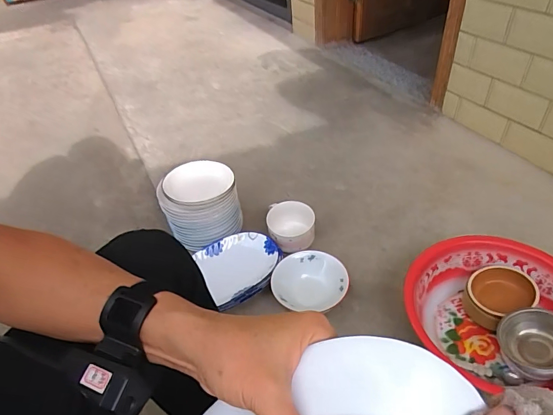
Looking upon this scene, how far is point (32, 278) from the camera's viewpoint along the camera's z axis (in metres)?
0.311

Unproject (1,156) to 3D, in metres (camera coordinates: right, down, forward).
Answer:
(-1.182, -0.217, 1.691)

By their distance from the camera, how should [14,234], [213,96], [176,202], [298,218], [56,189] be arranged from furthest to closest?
[213,96], [56,189], [298,218], [176,202], [14,234]

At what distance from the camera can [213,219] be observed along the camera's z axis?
967 mm

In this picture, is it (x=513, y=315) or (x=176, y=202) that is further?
(x=176, y=202)

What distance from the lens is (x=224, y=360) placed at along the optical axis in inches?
9.79

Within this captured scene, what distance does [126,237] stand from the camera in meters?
0.443

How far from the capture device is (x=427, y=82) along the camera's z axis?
1.702 metres

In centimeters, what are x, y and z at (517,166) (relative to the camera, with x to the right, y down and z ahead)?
(79.1, -13.2, 121.4)

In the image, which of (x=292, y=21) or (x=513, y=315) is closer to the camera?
(x=513, y=315)

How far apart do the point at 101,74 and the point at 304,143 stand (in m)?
1.360

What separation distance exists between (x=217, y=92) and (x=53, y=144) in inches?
30.04

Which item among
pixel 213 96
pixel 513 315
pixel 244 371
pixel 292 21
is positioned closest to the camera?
pixel 244 371

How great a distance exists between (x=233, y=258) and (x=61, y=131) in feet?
4.252

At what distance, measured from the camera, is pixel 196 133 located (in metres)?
1.485

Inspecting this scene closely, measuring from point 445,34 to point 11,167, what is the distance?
185.9 centimetres

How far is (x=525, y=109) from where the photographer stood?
1.191m

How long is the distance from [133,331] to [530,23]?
4.451 feet

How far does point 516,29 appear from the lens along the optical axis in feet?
3.796

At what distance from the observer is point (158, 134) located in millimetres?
1549

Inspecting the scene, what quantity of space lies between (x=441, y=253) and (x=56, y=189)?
1.406 metres

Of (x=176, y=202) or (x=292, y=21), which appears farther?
(x=292, y=21)

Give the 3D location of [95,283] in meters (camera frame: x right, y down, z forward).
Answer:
(-0.146, 0.062, 0.309)
